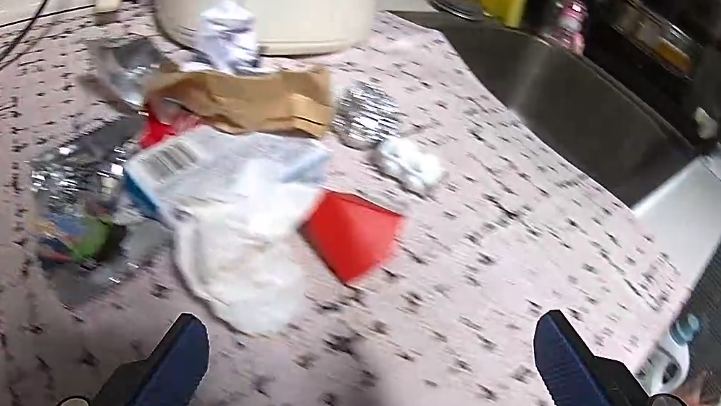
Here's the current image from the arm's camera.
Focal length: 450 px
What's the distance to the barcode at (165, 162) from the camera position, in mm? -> 217 millimetres
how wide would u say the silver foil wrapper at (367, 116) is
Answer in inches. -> 1.9 inches
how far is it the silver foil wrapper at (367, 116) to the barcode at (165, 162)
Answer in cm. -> 12.9 centimetres
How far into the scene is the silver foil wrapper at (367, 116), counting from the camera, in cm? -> 28.3 centimetres
